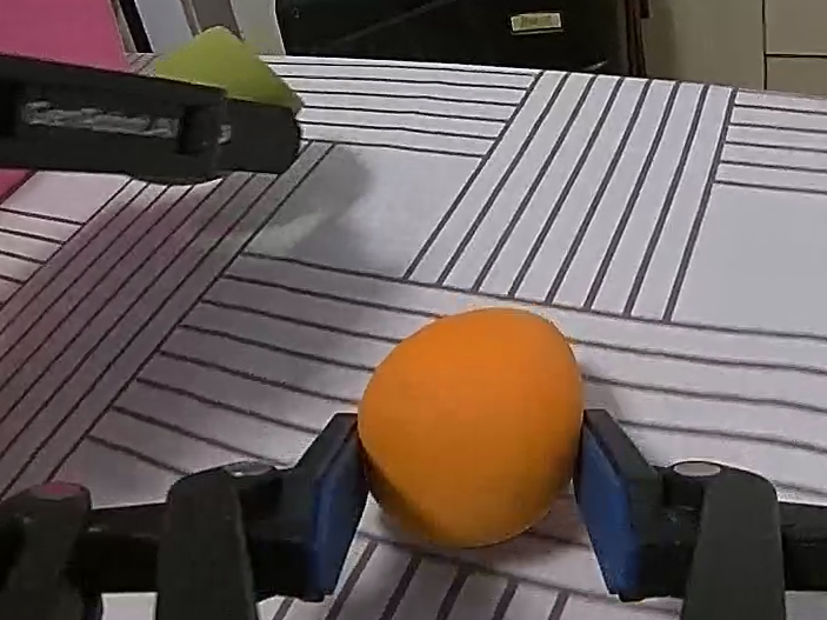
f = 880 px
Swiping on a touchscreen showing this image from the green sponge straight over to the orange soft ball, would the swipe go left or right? Right.
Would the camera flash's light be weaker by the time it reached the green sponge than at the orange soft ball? Yes.
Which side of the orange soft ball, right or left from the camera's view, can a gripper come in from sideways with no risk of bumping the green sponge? Right.
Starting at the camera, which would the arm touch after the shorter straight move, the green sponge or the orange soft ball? The orange soft ball.
